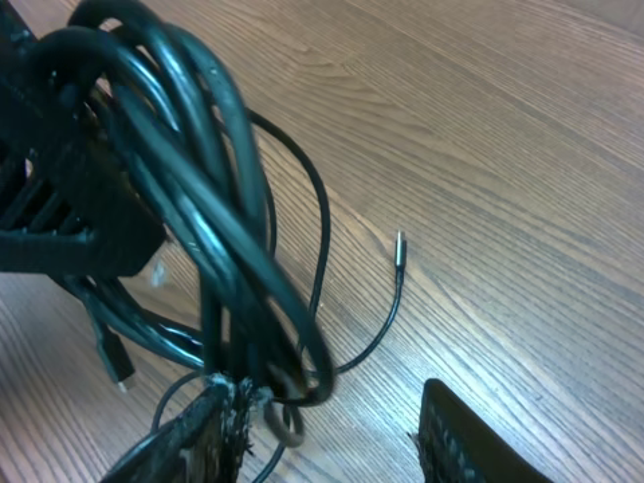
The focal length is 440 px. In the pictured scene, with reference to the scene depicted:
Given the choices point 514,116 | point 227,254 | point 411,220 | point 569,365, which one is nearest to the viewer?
point 227,254

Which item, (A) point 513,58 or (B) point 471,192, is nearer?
(B) point 471,192

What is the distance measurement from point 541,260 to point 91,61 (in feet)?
1.202

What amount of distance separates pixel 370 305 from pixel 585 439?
0.183 metres

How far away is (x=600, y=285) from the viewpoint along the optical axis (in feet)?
1.144

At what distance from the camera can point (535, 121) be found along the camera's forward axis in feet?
1.398

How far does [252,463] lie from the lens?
32.3cm

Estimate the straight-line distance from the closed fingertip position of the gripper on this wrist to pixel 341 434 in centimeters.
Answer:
25.4

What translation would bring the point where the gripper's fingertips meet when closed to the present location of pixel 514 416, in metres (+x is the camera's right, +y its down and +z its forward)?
(0.139, 0.095, 0.220)

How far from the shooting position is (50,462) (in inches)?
13.39

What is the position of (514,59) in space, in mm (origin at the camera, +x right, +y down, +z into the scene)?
(211, -199, 464)

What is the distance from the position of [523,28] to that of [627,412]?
1.341 feet

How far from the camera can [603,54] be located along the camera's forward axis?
455 millimetres

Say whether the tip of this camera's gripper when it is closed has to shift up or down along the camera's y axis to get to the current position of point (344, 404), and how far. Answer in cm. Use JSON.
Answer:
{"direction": "down", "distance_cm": 9.0}

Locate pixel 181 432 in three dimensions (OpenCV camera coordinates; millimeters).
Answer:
(-22, 30, 68)

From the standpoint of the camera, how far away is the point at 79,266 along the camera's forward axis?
0.317 feet

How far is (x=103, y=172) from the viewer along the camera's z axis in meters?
0.088

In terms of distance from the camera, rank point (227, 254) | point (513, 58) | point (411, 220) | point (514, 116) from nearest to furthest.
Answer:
point (227, 254)
point (411, 220)
point (514, 116)
point (513, 58)

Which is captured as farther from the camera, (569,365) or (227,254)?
(569,365)

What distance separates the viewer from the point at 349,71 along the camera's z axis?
1.581ft

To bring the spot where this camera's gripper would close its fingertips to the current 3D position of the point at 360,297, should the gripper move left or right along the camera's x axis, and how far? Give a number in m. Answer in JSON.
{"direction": "right", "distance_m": 0.029}

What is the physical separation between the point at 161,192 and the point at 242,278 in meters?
0.023

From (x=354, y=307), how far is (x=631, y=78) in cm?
37.9

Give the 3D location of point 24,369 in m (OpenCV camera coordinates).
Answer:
(-0.250, 0.108, 0.375)

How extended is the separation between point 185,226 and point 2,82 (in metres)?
0.037

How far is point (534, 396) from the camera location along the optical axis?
1.047 ft

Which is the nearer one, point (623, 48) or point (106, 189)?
point (106, 189)
